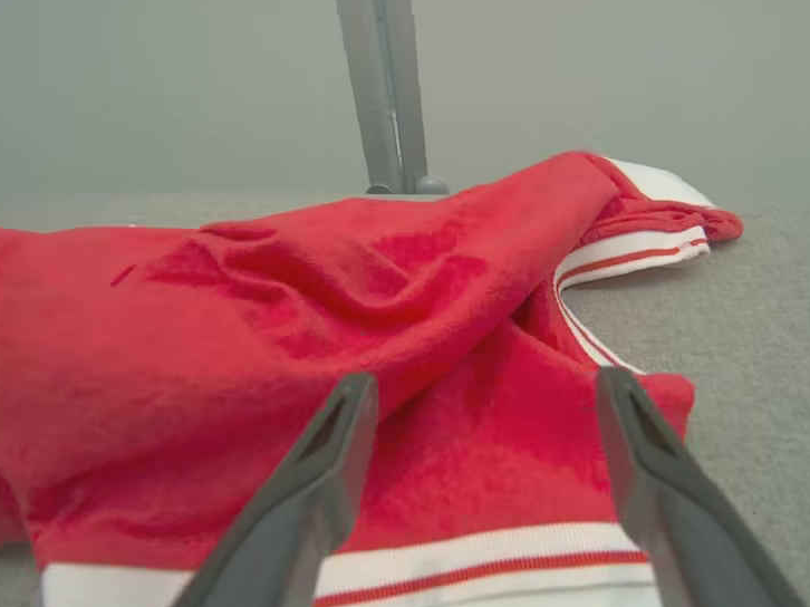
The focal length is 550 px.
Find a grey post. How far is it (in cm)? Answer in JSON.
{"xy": [384, 67], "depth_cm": 58.5}
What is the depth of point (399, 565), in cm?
14.3
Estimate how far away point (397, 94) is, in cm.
60.3
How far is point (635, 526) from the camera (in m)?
0.085
